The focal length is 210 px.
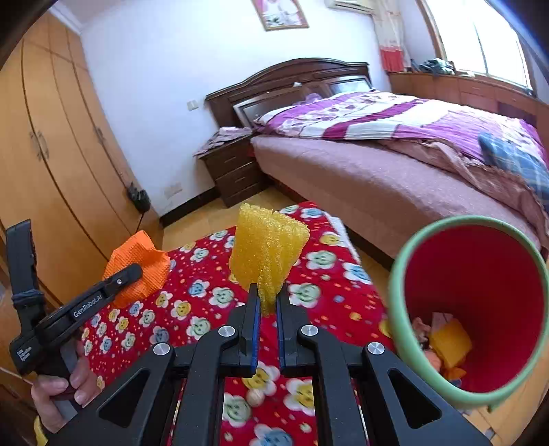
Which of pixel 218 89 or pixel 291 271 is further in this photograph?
pixel 218 89

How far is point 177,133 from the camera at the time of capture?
1626 mm

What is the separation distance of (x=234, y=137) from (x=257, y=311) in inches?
68.30

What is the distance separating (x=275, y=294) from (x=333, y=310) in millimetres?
131

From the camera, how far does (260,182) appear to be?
178.7 centimetres

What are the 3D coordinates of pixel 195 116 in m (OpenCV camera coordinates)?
(-0.672, -1.066, 1.621)

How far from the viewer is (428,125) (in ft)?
2.381

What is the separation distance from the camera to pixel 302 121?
53.34 inches

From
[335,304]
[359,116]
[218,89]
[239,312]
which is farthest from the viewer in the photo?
[218,89]

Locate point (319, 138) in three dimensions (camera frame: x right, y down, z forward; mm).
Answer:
(280, -538, 1080)

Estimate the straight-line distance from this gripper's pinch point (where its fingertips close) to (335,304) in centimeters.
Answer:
11.8

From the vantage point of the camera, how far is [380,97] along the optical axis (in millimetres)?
1583

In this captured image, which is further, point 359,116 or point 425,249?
point 359,116

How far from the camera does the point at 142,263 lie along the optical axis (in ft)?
0.675

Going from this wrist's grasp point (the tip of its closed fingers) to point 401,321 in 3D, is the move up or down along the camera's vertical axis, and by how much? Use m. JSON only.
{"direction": "down", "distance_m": 0.040}

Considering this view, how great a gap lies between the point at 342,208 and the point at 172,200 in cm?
162.1

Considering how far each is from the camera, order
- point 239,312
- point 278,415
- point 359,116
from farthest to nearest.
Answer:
point 359,116 → point 278,415 → point 239,312

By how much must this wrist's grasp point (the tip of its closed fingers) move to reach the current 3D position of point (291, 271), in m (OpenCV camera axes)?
(0.028, 0.012, 0.148)

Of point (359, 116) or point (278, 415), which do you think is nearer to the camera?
point (278, 415)

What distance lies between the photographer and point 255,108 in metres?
1.683

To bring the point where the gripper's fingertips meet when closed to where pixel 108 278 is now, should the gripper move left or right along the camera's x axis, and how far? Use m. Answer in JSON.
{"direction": "left", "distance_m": 0.151}

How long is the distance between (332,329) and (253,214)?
14.8 centimetres

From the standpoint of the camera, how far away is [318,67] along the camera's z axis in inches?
68.72

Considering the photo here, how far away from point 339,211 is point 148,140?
1.703 meters

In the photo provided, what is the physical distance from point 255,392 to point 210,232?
1.508 meters

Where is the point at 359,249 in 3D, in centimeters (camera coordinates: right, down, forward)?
(42.1, 6.7, 93.1)

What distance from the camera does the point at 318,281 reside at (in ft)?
0.814
